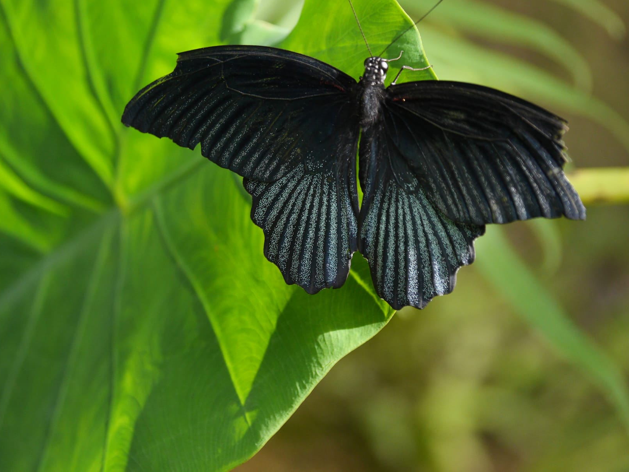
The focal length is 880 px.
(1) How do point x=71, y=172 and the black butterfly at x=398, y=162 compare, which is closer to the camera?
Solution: The black butterfly at x=398, y=162.
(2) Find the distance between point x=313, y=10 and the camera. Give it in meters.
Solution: About 0.230 m.
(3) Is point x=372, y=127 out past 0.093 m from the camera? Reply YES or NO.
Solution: YES.
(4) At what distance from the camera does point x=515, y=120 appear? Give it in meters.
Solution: About 0.207 m.
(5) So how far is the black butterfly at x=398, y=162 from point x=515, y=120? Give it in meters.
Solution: About 0.034 m.
